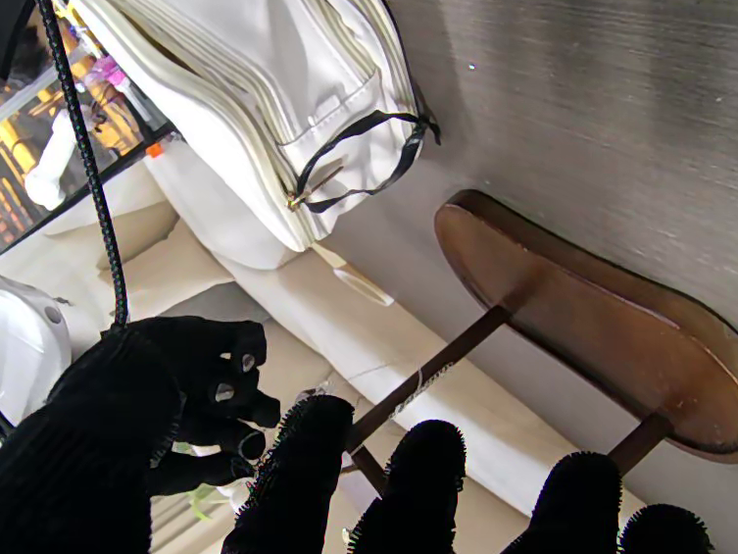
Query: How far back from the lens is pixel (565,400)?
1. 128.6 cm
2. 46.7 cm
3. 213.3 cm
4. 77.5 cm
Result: 2.
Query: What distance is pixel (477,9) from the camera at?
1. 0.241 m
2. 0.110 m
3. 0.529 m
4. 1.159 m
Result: 1.
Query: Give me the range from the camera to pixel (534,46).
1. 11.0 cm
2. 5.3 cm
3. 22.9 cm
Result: 3.
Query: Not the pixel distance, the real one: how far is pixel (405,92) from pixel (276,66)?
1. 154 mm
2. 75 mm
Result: 2.
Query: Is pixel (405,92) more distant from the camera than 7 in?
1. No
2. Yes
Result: 2.
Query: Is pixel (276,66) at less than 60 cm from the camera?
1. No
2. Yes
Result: 2.
